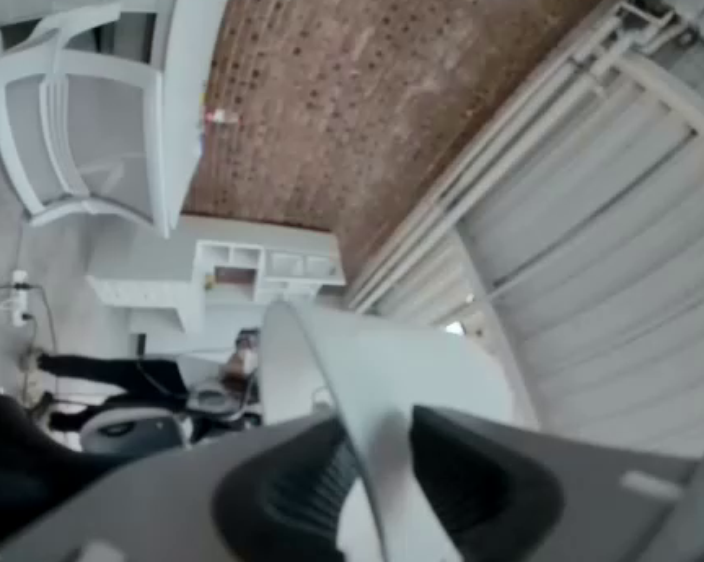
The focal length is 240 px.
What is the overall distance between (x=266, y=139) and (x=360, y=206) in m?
0.95

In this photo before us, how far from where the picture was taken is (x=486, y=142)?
1.44m

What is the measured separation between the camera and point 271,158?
5.106 ft

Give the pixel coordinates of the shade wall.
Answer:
(351, 378)

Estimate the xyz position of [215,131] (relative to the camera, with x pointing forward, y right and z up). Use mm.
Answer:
(1297, -847, 907)

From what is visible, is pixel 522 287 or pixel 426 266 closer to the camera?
pixel 522 287

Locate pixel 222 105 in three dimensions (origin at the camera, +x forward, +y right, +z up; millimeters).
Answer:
(1174, -762, 998)

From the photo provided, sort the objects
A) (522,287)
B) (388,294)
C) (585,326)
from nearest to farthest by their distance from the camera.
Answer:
(585,326) → (522,287) → (388,294)

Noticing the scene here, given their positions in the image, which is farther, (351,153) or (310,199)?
(310,199)

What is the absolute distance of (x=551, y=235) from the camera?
137.5 cm

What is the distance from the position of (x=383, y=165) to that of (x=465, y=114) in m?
0.70

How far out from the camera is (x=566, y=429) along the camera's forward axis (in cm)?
111.7

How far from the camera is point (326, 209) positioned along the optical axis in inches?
81.30

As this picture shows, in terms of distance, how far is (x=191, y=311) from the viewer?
1.81m

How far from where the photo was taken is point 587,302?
112.2 cm

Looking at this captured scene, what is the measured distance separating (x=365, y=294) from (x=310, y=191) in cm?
144.7

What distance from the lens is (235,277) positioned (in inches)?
101.49

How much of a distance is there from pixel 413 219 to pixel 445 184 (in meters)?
0.46
